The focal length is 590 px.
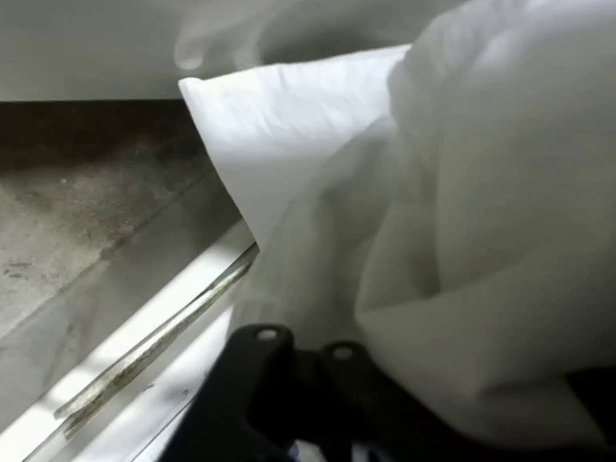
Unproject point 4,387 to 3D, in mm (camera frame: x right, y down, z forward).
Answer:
(-331, 172, 681)

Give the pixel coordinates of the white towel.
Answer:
[542,190]

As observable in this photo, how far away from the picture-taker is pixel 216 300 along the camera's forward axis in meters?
0.38

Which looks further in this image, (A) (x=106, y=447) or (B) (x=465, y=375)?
(A) (x=106, y=447)

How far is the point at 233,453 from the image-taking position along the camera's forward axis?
91mm

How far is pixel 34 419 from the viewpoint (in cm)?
35.2

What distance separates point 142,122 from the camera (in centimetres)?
81.7

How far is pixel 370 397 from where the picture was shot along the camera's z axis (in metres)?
0.10

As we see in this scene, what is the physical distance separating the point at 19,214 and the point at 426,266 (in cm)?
70.8

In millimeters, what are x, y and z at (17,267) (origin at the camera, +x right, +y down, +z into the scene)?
(-342, 44, 738)

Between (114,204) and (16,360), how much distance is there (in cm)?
21.8

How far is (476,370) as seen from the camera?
0.10m

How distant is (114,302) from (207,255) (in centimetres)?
40.0

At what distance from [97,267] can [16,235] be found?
0.325ft

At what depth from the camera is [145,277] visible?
31.51 inches

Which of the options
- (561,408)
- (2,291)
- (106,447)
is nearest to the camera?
(561,408)

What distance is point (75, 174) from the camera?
2.541 feet

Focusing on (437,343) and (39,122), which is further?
(39,122)
